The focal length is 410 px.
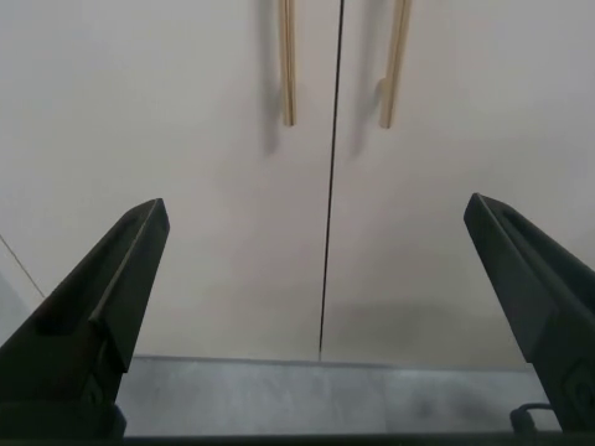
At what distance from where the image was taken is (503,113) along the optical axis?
353mm

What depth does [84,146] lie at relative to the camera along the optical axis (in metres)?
0.385

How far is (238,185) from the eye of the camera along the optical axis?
0.416 m

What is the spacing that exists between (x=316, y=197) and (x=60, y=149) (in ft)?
0.843

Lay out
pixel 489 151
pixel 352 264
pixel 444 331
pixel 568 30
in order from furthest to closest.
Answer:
pixel 444 331 > pixel 352 264 > pixel 489 151 > pixel 568 30

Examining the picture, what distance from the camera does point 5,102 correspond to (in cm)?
35.2

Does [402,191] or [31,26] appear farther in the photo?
[402,191]

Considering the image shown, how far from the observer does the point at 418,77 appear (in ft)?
1.085

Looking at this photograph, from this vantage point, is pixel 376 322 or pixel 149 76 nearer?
pixel 149 76

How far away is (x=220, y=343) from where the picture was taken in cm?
64.1

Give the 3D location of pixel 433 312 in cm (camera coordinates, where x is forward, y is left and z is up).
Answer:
(57.3, -19.1, -12.7)

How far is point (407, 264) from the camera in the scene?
49.9 centimetres

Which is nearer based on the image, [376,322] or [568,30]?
[568,30]

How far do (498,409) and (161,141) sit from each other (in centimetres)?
73.9

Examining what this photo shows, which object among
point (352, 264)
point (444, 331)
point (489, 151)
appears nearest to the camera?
point (489, 151)

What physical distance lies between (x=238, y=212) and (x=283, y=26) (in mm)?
208

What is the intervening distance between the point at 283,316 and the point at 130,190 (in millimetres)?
282

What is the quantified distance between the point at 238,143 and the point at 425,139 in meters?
0.172

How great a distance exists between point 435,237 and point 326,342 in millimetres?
271

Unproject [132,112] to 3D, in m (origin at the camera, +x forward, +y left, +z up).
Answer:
(0.357, 0.147, 0.099)

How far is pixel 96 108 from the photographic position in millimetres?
356

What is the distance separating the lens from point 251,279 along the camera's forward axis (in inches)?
20.67

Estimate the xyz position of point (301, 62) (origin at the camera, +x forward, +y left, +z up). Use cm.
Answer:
(32.3, -0.3, 12.8)
